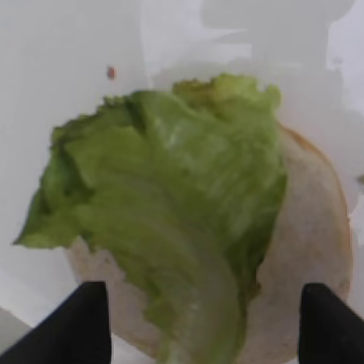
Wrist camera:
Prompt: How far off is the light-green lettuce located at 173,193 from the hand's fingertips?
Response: About 34 millimetres

